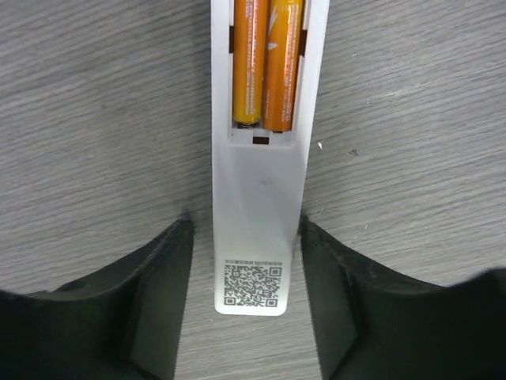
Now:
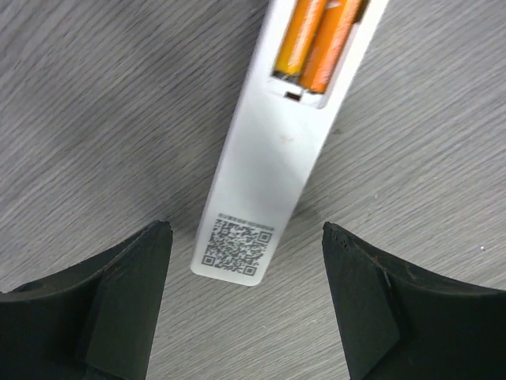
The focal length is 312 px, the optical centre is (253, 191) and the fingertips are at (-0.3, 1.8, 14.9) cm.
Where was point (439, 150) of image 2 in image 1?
[439, 203]
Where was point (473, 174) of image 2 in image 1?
[460, 235]
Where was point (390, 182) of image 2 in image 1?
[384, 218]
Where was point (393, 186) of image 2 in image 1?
[384, 223]
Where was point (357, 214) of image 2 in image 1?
[343, 239]
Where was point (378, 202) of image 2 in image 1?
[365, 233]
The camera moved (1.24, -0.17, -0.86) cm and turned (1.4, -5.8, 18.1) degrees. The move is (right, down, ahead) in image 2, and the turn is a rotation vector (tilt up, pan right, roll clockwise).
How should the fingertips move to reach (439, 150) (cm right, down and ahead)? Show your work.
Same point in image 1: (439, 203)
Lens distortion: small
Corrected for the turn = (439, 203) rotated by (-1.4, 5.8, -18.1) degrees = (479, 144)
Shift in x = 479 - 439 = 40 px
Pixels from centre = 479 - 253 = 226 px
Depth = (focal length * move right - pixels from centre * move ahead) / shift = (312 * 1.24 - 226 * (-0.86)) / 40 = (386.88 - (-194.36)) / 40 = 581.24 / 40 = 14.5 cm
Right of the camera ≈ 8.8 cm
Down from the camera ≈ -1.9 cm
From the fingertips = (right, down, depth) - fingertips = (8.8, -1.9, 14.5) - (-0.3, 1.8, 14.9) = (9.1, -3.7, -0.4) cm
Between the fingers? no
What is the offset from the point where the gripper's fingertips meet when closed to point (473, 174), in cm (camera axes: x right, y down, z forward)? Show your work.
Same point in image 1: (460, 235)
Lens distortion: small
Corrected for the turn = (460, 235) rotated by (-1.4, 5.8, -18.1) degrees = (514, 169)
Shift in x = 514 - 473 = 41 px
Pixels from centre = 514 - 253 = 261 px
Depth = (focal length * move right - pixels from centre * move ahead) / shift = (312 * 1.24 - 261 * (-0.86)) / 41 = (386.88 - (-224.46)) / 41 = 611.34 / 41 = 14.9 cm
Right of the camera ≈ 10.7 cm
Down from the camera ≈ -0.8 cm
From the fingertips = (right, down, depth) - fingertips = (10.7, -0.8, 14.9) - (-0.3, 1.8, 14.9) = (11.0, -2.6, 0.0) cm
Between the fingers? no
